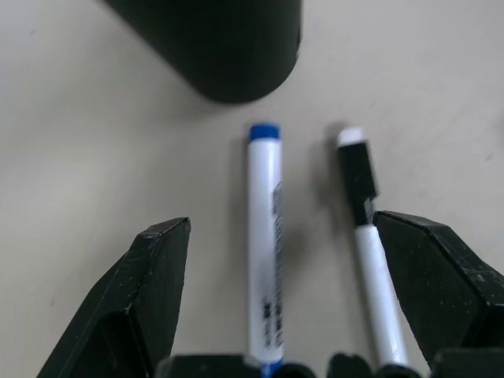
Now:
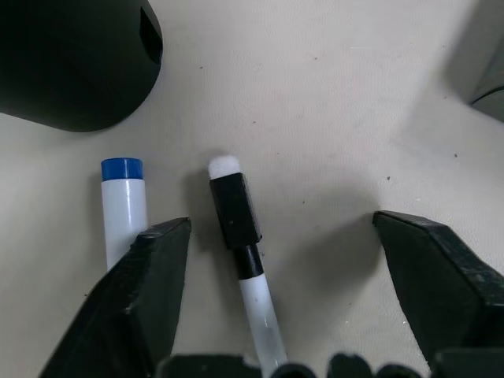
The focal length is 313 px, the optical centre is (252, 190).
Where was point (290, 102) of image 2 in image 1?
[404, 90]
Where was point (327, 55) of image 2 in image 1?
[439, 54]
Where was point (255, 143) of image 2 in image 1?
[373, 121]
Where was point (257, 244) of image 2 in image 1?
[373, 201]
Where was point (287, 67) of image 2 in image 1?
[403, 62]
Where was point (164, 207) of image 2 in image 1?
[295, 167]
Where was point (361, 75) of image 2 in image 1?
[468, 70]
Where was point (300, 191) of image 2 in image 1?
[410, 162]
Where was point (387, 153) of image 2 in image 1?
[488, 135]
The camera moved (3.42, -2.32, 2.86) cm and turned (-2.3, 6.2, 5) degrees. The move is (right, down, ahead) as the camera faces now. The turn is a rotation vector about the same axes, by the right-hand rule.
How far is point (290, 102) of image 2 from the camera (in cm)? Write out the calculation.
In image 1: (404, 90)
Lens distortion: small
Corrected for the turn = (404, 90) rotated by (2.3, -6.2, -5) degrees = (357, 70)
Shift in x = 357 − 290 = 67 px
Pixels from centre = 357 − 252 = 105 px
Depth = (focal length × move right − pixels from centre × move ahead) / shift = (313 × 3.42 − 105 × 2.86) / 67 = (1070.46 − 300.3) / 67 = 770.16 / 67 = 11.5 cm
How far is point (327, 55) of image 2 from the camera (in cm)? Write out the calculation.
In image 1: (439, 54)
Lens distortion: small
Corrected for the turn = (439, 54) rotated by (2.3, -6.2, -5) degrees = (386, 33)
Shift in x = 386 − 327 = 59 px
Pixels from centre = 386 − 252 = 134 px
Depth = (focal length × move right − pixels from centre × move ahead) / shift = (313 × 3.42 − 134 × 2.86) / 59 = (1070.46 − 383.24) / 59 = 687.22 / 59 = 11.6 cm
